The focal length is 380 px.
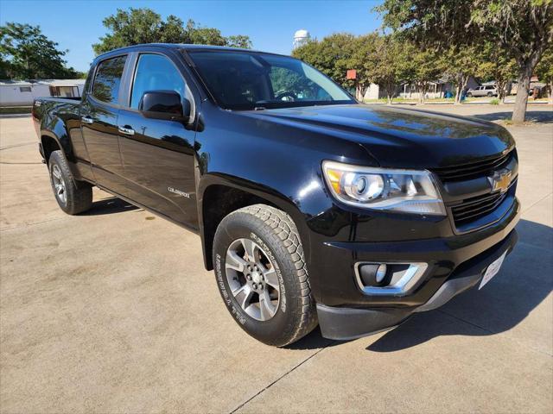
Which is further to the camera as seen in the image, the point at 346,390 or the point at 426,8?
the point at 426,8

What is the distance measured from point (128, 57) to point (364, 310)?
2.97 meters

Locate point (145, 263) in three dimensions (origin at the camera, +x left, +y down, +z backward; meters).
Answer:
(1.17, 0.51, -3.42)

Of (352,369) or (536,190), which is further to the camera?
(536,190)

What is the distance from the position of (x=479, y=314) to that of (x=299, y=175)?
5.71 ft

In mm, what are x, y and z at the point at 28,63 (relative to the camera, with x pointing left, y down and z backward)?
(33284, -19343, -51500)

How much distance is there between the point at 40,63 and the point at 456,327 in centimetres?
6432

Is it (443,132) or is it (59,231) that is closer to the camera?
(443,132)

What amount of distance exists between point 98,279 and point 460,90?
45746mm

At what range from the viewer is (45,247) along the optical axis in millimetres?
3805

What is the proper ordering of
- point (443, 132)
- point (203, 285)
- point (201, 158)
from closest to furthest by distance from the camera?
point (443, 132)
point (201, 158)
point (203, 285)

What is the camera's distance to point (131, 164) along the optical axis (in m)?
3.25

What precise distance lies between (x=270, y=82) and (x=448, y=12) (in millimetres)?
12487

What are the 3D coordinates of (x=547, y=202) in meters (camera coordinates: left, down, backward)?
(-3.50, -0.06, -4.95)

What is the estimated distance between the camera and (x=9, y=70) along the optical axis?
160 ft

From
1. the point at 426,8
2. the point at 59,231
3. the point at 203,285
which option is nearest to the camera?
the point at 203,285

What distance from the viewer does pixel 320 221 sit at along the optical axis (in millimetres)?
1754

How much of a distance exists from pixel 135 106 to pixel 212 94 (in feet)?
3.21

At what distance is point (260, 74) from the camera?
309cm

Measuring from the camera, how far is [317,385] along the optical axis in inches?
79.0

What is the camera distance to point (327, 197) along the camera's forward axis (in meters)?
1.73

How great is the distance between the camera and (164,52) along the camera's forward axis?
291cm

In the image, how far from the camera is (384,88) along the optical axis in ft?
167
